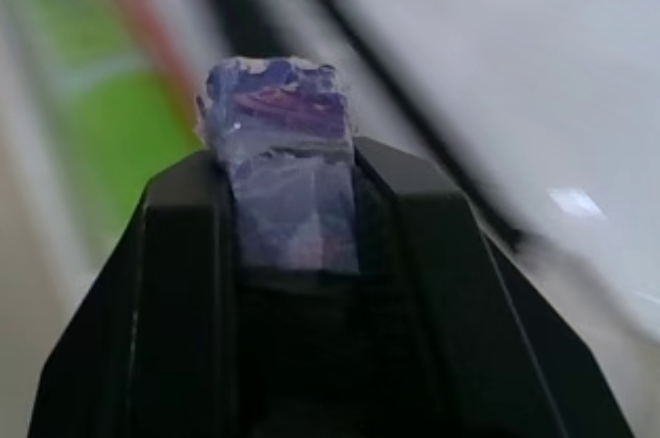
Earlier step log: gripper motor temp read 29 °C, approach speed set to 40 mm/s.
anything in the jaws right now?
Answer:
a small purplish block with a wrinkled, clear-looking covering
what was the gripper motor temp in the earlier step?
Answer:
The gripper motor temp was 29 °C.
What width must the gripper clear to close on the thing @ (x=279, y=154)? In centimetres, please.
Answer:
1.3 cm
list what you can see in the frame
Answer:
Black gripper jaws, a small purplish wrapped-looking block, a blurry green area, a reddish strip, a dark diagonal line and a glossy white surface.
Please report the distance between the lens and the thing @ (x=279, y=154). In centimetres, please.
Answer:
8.5 cm
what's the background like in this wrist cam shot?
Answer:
It's a blurry, mostly white and pale grey background with a bright green patch on the left and a dark diagonal line.
